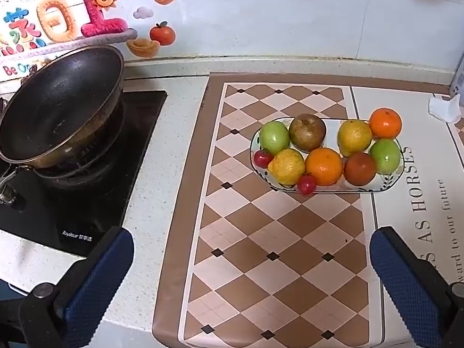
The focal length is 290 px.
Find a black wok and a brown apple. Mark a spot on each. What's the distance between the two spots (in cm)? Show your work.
Black wok: pixel (60, 107), depth ≈ 55.0 cm
Brown apple: pixel (308, 131), depth ≈ 48.0 cm
Offset in the image plane ≈ 53.3 cm
Depth offset = 55.0 - 48.0 = 7.0 cm
Total distance = √(offset in the image plane² + depth offset²) = √(53.3² + 7.0²) = 53.8 cm
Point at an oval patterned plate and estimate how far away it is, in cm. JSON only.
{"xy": [390, 185], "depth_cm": 44.5}
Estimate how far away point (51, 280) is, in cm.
38.5
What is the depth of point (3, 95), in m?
0.75
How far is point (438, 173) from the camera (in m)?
0.48
